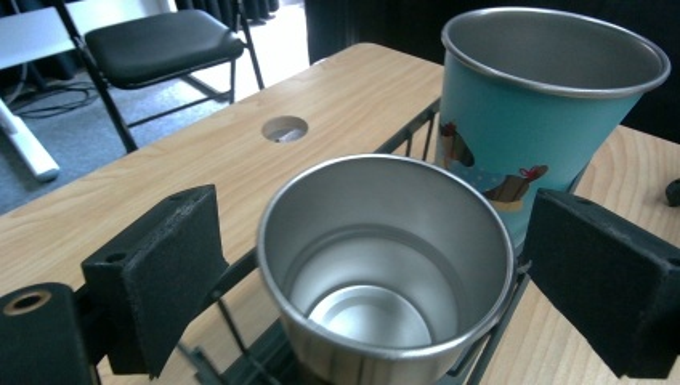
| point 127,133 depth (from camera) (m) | 0.926 |
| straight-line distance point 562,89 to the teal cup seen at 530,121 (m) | 0.016 |
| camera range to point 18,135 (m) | 1.319 |
